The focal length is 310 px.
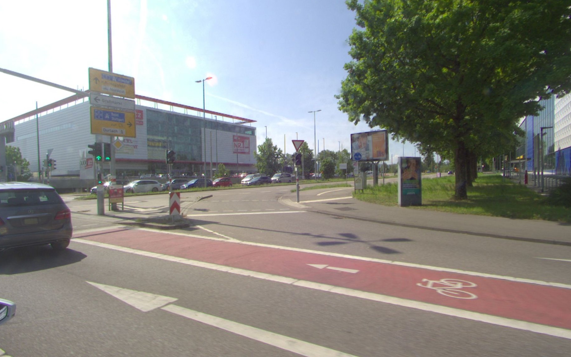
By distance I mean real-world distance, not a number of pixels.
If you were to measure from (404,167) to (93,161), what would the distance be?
4290 cm

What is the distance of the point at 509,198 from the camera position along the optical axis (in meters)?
17.5

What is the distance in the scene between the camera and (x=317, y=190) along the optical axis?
97.3 ft

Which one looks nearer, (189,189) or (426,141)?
(426,141)

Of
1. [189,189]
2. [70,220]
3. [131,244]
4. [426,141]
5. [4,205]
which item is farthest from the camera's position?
[189,189]

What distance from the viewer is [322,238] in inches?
332

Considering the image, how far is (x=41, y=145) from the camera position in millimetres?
39557

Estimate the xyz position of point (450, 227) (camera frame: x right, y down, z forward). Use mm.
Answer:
(5223, 1502, 9679)

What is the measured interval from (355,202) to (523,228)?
9379 millimetres

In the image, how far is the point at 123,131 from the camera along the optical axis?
14764 millimetres

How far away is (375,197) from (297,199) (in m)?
5.42

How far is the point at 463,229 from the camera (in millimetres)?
9395

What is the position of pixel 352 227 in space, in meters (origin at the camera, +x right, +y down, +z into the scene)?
(2.30, 1.60, 10.47)

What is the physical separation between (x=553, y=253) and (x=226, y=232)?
8.15 m

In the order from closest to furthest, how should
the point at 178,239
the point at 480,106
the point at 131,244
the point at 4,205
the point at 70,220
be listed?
the point at 4,205 < the point at 70,220 < the point at 131,244 < the point at 178,239 < the point at 480,106

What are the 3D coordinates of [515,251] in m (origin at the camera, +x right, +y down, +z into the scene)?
(5.21, 1.58, 6.90)

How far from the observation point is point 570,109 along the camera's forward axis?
4360 cm

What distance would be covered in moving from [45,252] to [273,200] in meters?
16.0

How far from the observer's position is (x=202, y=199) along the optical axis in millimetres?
22290

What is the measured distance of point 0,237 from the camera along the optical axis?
570 cm

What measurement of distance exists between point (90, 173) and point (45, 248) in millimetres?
42803

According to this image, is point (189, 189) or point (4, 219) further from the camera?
point (189, 189)

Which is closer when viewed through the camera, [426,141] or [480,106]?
[480,106]
